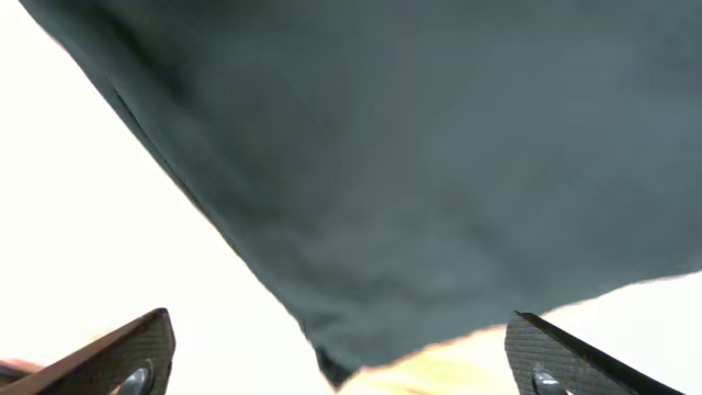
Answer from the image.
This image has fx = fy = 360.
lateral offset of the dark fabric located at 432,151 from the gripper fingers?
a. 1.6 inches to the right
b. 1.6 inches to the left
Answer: a
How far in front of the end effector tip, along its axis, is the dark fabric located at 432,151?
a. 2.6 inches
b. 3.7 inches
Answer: b
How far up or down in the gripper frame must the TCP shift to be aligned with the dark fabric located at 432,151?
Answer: 0.7 inches up
